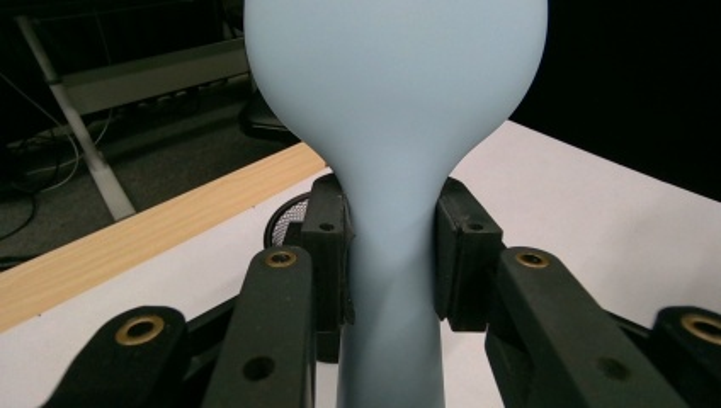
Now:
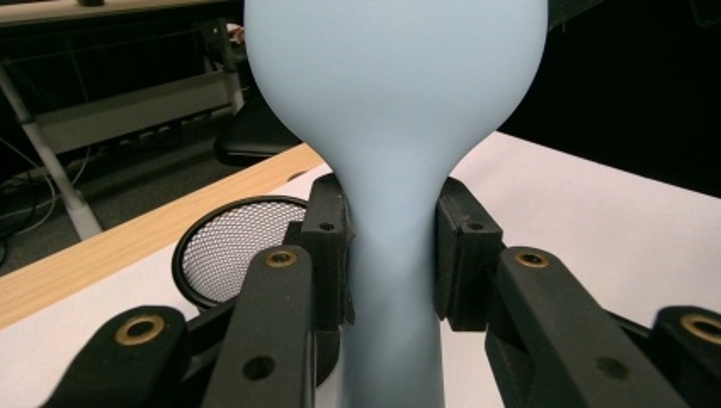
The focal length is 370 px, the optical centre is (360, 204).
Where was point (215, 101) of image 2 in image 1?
[231, 69]
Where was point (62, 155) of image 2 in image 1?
[86, 116]
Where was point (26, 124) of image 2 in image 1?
[53, 85]
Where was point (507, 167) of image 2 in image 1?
[531, 163]
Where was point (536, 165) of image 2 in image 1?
[559, 163]
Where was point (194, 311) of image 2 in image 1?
hidden
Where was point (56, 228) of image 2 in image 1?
[80, 188]
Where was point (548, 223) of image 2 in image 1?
[567, 220]
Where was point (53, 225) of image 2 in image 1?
[77, 184]
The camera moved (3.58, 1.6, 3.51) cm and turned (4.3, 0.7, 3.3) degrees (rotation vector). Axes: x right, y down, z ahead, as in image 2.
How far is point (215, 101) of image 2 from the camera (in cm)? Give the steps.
Same point in image 1: (231, 69)
Lens distortion: small
With the camera's turn undone = (231, 69) rotated by (-4.3, -0.7, -3.3) degrees = (222, 107)
Disparity in x = 222 - 215 = 7 px, too small to triangulate
Depth ≈ 167.0 cm
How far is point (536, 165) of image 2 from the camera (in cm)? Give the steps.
Same point in image 1: (559, 163)
Lens distortion: small
With the camera's turn undone = (559, 163) rotated by (-4.3, -0.7, -3.3) degrees = (550, 180)
Disparity in y = 180 - 165 = 15 px
Pixels from centre = 180 - 204 = -24 px
Depth = (focal length · move down - pixels from centre · move ahead) / disparity = (370 · 1.6 - (-24) · 3.51) / 15 = (592 - (-84.24)) / 15 = 676.24 / 15 = 45.1 cm
